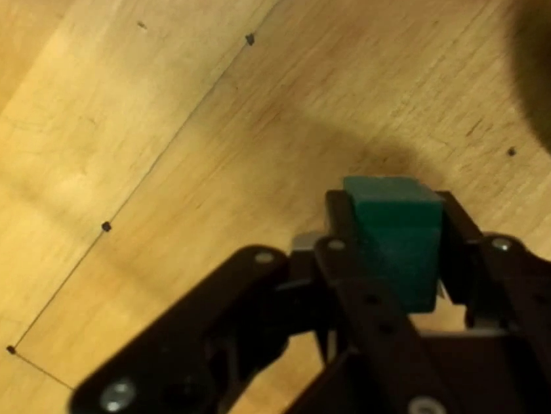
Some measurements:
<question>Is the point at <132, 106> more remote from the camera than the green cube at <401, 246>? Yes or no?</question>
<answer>yes</answer>
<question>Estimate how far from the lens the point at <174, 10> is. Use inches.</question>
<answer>9.1 in, roughly.</answer>
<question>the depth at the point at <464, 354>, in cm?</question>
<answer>Close to 9.1 cm.</answer>
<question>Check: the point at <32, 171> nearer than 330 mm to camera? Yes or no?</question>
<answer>yes</answer>
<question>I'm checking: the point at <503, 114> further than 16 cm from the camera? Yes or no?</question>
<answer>yes</answer>
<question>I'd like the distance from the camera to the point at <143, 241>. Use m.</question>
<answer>I'd say 0.264 m.</answer>
